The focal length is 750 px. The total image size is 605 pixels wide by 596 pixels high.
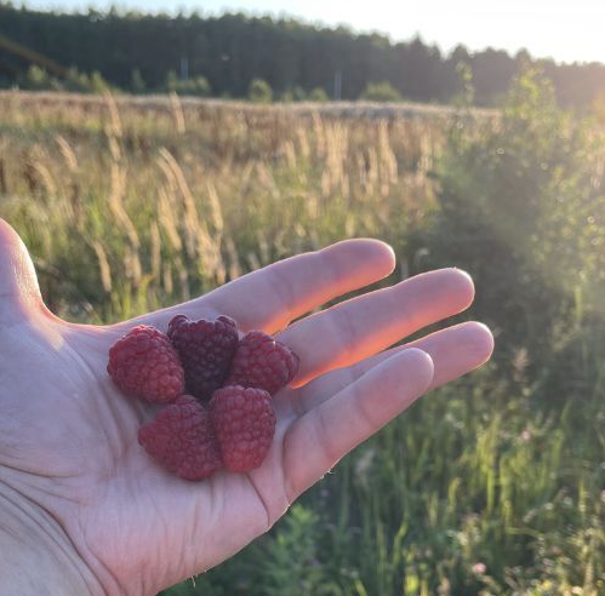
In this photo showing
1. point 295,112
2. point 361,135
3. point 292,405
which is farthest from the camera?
point 295,112

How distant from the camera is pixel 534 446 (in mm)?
3400

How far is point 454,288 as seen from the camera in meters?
2.47

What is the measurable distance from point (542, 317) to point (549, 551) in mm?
1933

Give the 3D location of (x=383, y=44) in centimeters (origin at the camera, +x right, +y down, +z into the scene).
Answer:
(791, -2467, 7403)

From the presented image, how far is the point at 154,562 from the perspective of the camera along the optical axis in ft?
5.38

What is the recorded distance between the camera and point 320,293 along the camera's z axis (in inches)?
101

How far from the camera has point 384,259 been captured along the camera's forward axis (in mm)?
2592

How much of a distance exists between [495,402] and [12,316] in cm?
258

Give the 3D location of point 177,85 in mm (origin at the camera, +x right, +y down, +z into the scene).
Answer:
(-6723, -11433, 40843)

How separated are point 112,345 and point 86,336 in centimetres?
9

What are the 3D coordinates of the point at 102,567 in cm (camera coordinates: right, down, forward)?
(-43, 59, 159)

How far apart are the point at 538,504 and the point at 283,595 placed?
1146mm

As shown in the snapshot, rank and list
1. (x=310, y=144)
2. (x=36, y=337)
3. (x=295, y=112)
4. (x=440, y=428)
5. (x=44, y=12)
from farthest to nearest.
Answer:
(x=44, y=12) > (x=295, y=112) > (x=310, y=144) > (x=440, y=428) > (x=36, y=337)

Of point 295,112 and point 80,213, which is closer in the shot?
point 80,213

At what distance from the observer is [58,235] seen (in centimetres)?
513

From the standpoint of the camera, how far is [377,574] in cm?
270

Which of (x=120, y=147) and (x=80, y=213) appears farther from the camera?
(x=120, y=147)

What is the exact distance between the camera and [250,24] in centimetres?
7132

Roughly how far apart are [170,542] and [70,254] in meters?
3.62

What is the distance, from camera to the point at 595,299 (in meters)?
4.47

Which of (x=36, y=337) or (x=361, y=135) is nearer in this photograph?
(x=36, y=337)

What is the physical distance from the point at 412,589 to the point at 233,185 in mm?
4615
